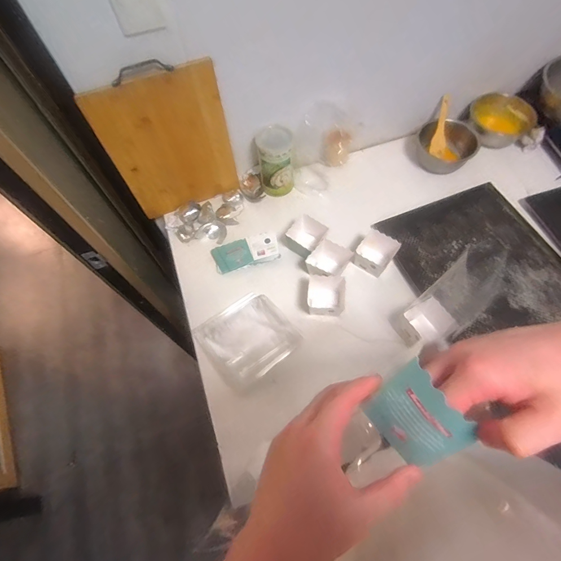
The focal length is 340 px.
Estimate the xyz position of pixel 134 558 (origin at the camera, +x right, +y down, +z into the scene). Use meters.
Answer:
(-0.582, 1.104, 1.350)

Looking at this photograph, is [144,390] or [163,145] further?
[144,390]

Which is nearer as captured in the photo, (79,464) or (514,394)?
(514,394)

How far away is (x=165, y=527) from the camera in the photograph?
1.419 meters

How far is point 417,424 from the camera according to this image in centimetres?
29.5

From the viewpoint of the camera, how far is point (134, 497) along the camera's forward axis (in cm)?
147.7

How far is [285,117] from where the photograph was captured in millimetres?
975

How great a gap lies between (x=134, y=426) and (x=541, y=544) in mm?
1753

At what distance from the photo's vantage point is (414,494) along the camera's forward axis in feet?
1.115

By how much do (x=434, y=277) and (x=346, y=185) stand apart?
409 mm

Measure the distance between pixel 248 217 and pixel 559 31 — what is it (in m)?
1.245

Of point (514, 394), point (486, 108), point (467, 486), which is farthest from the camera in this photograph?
point (486, 108)

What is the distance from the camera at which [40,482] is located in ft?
4.853

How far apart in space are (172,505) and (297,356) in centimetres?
113.3

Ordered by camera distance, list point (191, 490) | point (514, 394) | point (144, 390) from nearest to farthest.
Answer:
point (514, 394) < point (191, 490) < point (144, 390)

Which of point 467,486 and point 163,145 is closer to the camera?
point 467,486

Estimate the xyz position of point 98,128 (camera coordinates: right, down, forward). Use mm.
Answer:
(-416, -348, 777)

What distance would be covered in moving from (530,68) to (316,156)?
946mm

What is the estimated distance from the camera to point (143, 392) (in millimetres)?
1732

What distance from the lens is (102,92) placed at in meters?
0.713

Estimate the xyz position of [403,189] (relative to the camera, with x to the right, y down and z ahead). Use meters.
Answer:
(0.412, -0.302, 1.135)

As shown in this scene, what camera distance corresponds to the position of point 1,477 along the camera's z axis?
142.1cm

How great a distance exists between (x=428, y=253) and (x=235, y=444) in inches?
28.15
